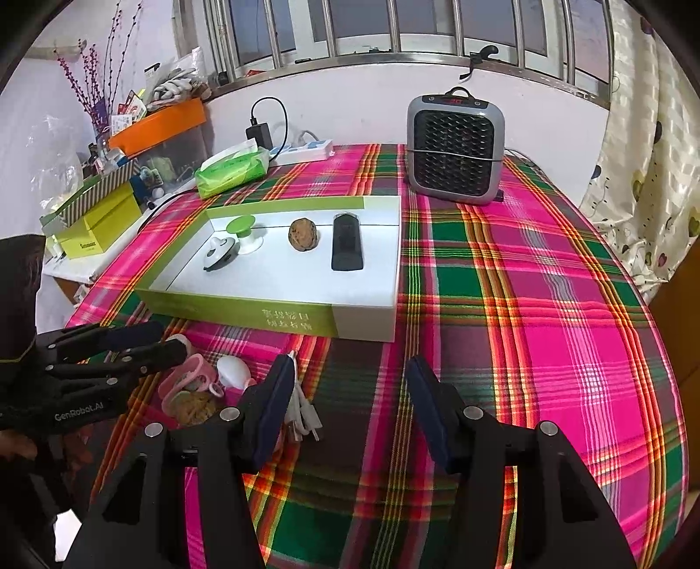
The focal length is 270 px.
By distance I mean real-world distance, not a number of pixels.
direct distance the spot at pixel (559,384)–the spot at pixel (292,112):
691 mm
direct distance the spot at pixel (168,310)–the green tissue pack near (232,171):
316 mm
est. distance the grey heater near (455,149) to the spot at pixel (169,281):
350 mm
